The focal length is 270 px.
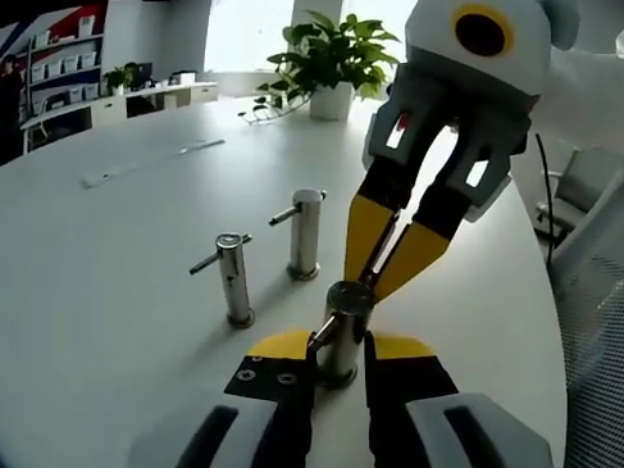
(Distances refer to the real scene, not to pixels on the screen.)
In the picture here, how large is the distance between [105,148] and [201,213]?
1.424 ft

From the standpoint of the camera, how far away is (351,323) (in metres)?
0.10

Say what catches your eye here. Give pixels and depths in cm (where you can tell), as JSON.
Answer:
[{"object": "potted plant", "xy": [329, 54], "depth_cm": 67.3}, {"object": "thin held cotter pin", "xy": [387, 248]}, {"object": "gripped metal pin", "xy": [346, 317], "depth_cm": 10.1}]

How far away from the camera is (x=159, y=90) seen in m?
2.40

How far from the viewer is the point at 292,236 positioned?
0.19 meters

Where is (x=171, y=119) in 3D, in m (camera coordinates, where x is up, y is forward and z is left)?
(0.336, 0.699, 0.440)

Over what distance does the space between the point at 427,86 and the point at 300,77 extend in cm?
68.6

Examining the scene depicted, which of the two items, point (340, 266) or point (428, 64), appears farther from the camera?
point (340, 266)

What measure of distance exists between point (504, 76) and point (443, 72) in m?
0.04

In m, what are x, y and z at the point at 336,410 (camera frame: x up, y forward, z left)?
(-0.094, 0.121, -0.011)

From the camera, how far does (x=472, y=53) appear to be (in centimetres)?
8.5

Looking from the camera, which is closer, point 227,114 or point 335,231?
point 335,231

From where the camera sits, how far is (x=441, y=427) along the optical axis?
47 mm

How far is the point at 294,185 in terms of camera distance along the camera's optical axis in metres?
0.35

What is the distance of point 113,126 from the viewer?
656 millimetres

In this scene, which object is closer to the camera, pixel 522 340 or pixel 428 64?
pixel 428 64

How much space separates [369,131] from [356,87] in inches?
24.64

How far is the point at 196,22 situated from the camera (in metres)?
3.14
